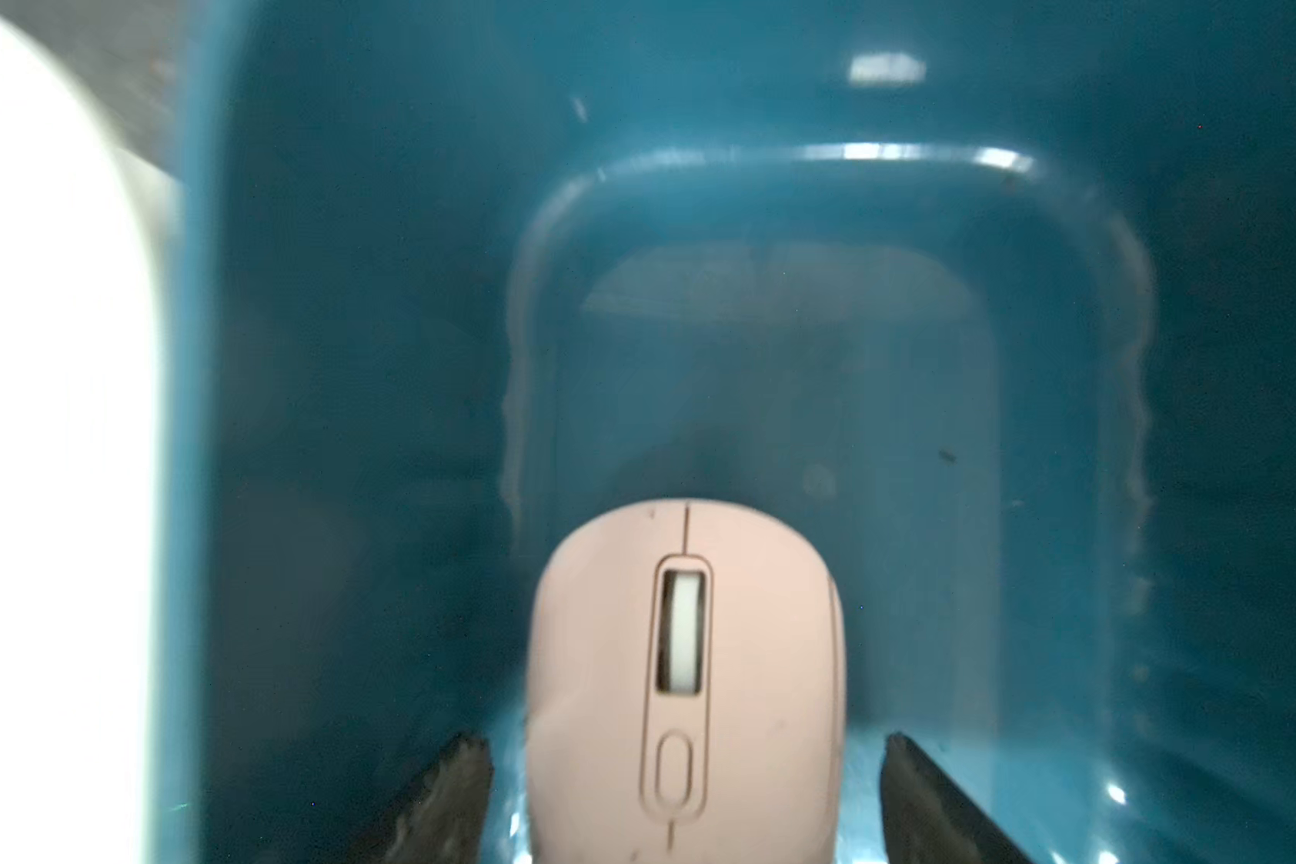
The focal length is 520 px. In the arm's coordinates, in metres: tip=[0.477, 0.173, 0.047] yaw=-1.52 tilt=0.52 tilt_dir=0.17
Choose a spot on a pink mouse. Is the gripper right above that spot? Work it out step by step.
Pink mouse: pixel (686, 679)
Spot straight below the gripper: (692, 757)
Offset right in the image ≈ -0.001 m
Offset up in the image ≈ 0.015 m
Image right, in the arm's axes = (cos(yaw), sin(yaw)) = (cos(-1.52), sin(-1.52)) = (0.051, -0.999)
Image up, in the arm's axes = (-sin(yaw), cos(yaw)) = (0.999, 0.051)
Move = offset right × image right + offset up × image up = -0.001 × (0.051, -0.999) + 0.015 × (0.999, 0.051) = (0.015, 0.002) m
Goal = tip + move = (0.477, 0.173) + (0.015, 0.002) = (0.492, 0.175) m
Distance to move = √(0.015² + 0.002²) = 0.015 m
Lined up (within 0.02 m)? 0.015 < 0.02, so yes
